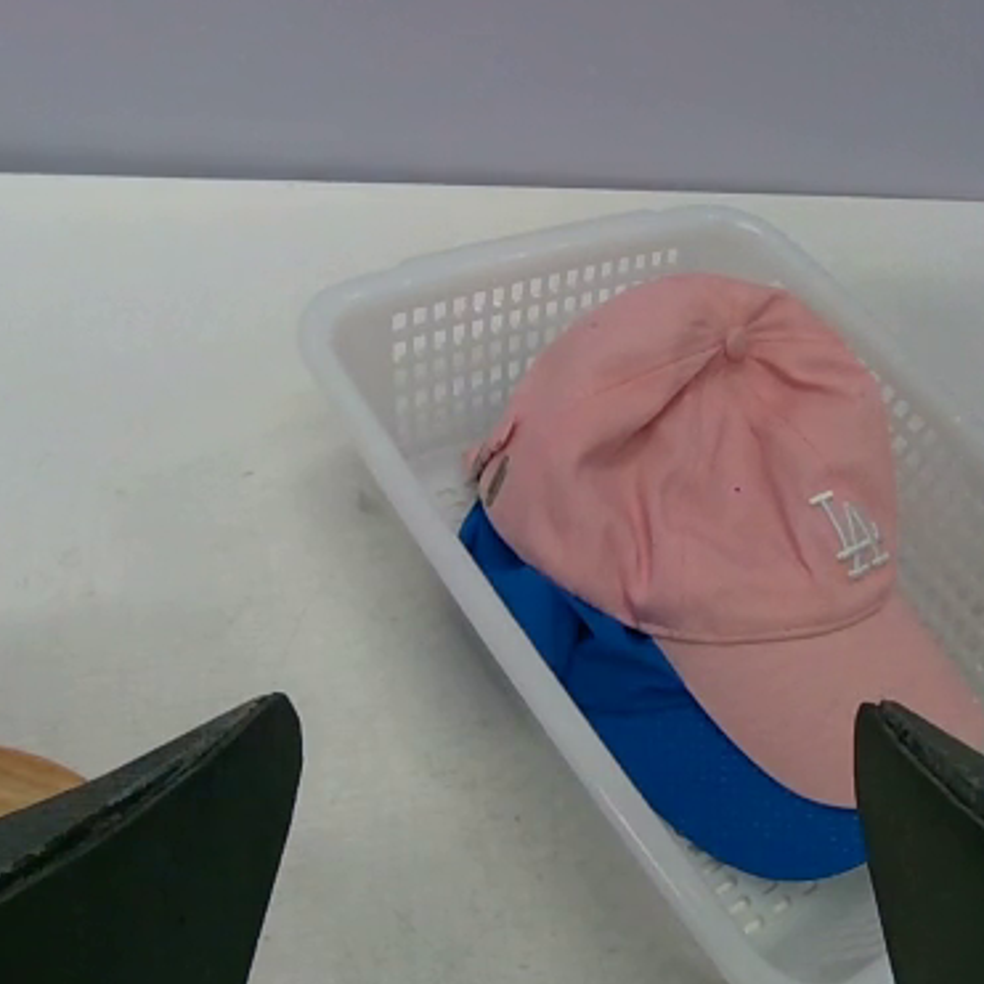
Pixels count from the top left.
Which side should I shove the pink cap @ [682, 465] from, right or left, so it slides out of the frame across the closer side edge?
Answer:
left
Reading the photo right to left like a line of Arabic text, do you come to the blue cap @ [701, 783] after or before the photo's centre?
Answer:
before
